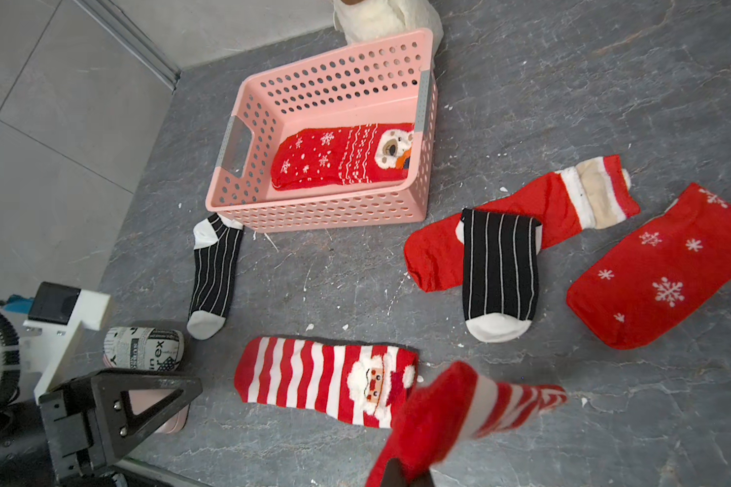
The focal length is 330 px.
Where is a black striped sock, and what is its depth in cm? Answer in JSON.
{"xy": [500, 238], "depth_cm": 34.6}
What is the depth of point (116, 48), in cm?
69.5
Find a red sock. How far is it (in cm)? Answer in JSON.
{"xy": [684, 254], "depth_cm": 28.9}
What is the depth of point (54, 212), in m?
0.614
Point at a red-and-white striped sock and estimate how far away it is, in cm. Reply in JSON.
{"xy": [349, 381], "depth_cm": 37.0}
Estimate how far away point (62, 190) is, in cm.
62.4
